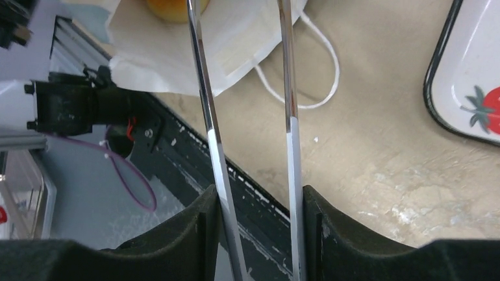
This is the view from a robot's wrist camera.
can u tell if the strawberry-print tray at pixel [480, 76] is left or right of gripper right
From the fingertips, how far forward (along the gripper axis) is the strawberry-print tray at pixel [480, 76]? 4.9 in
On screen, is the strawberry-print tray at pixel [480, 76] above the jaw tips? yes
